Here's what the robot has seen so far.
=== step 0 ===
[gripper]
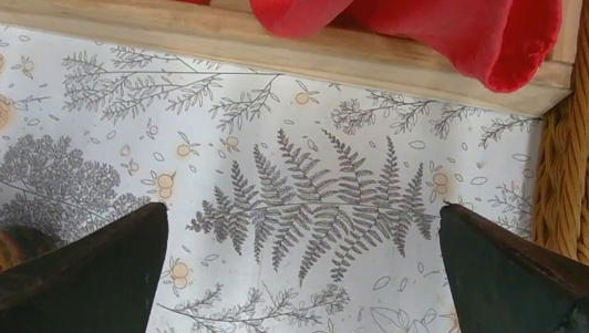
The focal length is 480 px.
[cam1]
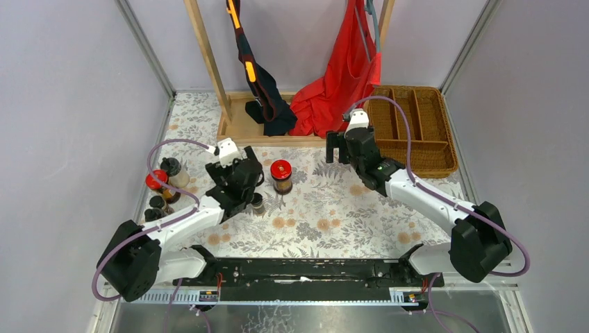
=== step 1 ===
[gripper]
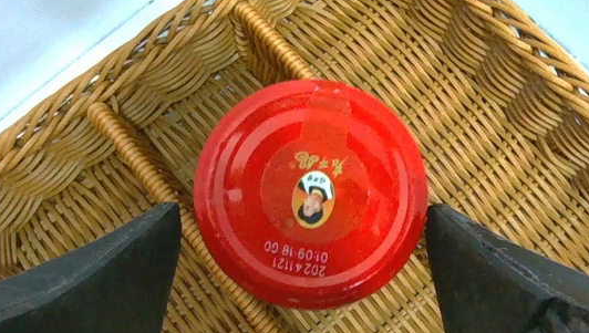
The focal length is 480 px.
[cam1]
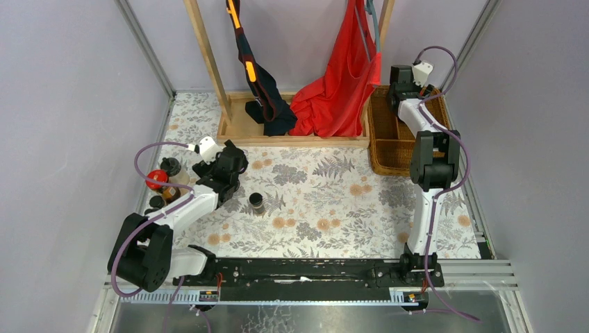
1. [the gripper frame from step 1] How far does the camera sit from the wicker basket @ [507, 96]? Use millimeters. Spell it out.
two hundred sixty-six millimetres
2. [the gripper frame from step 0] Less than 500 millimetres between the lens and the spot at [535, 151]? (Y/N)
Y
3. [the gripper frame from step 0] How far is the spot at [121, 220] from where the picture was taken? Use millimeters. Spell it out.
one hundred twenty-four millimetres
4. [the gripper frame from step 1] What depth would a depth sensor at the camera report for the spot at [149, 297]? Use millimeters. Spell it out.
one hundred twenty-two millimetres
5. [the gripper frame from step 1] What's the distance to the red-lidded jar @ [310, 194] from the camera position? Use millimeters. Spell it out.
one hundred twenty-eight millimetres
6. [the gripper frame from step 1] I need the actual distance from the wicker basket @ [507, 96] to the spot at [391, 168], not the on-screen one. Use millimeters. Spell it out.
one hundred seventy millimetres
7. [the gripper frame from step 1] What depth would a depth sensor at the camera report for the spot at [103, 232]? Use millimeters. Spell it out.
two hundred sixty-five millimetres
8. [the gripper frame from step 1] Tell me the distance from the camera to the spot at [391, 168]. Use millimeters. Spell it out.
one hundred thirty millimetres
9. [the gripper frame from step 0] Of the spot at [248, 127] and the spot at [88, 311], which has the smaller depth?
the spot at [88, 311]
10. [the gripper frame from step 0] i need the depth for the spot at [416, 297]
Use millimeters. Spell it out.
two hundred ninety-five millimetres
